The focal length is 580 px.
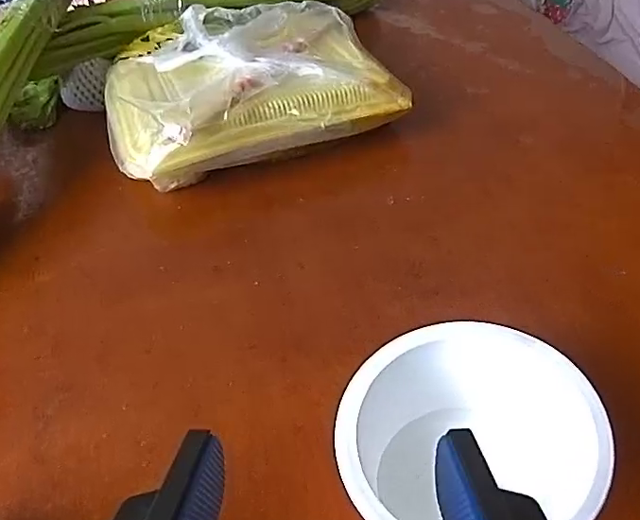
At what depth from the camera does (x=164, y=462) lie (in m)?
0.26

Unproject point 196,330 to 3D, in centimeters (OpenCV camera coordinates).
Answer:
(-6.8, 3.8, 31.4)

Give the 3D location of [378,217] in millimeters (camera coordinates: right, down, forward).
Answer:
(38, -27, 373)

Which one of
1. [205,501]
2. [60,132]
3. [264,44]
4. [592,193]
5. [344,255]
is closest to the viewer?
[205,501]

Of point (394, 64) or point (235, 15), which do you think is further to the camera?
point (394, 64)

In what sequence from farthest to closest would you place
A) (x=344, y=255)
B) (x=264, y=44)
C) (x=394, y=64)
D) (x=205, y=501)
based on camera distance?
(x=394, y=64)
(x=264, y=44)
(x=344, y=255)
(x=205, y=501)

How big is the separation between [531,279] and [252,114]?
0.21 metres

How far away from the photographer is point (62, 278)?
34.7 centimetres

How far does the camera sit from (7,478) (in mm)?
250

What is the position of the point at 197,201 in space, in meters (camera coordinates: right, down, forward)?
(-0.084, -0.040, 0.391)

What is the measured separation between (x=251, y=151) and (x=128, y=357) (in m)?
0.16

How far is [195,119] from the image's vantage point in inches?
13.99

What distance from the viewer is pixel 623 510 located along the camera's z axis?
22.7cm

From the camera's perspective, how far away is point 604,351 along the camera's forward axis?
292mm

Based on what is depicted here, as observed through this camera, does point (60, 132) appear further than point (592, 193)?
Yes

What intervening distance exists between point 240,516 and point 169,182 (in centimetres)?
23.2

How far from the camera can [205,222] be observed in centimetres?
37.7

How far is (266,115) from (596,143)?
0.27 m

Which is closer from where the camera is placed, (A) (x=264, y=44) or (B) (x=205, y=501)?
(B) (x=205, y=501)

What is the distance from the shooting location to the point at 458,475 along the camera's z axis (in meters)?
0.10

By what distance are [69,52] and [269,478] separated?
39.7 centimetres

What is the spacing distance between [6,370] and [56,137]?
0.807 ft

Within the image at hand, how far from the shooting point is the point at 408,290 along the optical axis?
32.8 centimetres
